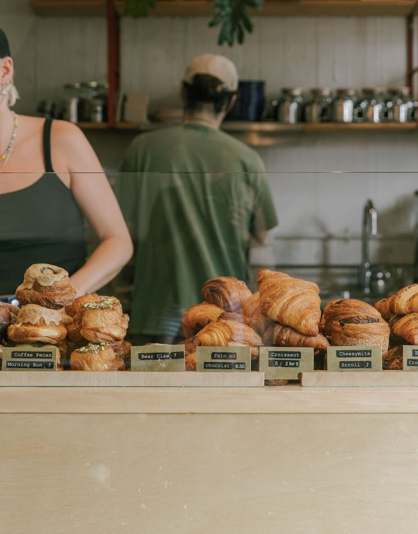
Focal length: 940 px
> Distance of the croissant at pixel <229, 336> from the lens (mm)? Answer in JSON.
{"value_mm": 1599}
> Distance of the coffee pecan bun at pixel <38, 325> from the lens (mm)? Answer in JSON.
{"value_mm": 1583}
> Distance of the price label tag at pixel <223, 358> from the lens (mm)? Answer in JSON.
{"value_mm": 1595}
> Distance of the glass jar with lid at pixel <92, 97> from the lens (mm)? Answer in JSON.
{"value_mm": 4257}
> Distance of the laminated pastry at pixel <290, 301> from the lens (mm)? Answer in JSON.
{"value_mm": 1607}
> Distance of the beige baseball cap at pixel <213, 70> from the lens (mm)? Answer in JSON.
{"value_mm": 2995}
